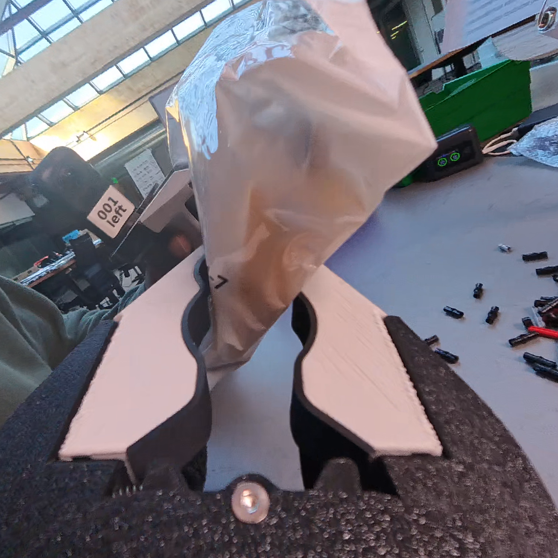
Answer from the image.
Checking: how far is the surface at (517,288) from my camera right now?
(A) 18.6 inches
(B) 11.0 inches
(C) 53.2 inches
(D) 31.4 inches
B
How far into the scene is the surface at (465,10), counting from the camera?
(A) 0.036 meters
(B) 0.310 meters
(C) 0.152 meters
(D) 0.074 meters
B
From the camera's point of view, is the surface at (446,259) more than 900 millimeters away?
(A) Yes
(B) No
B
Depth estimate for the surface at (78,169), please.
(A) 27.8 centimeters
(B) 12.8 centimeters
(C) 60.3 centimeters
A
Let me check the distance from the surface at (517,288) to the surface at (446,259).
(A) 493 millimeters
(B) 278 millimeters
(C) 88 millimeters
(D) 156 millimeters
C
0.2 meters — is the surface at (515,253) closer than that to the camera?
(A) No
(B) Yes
A
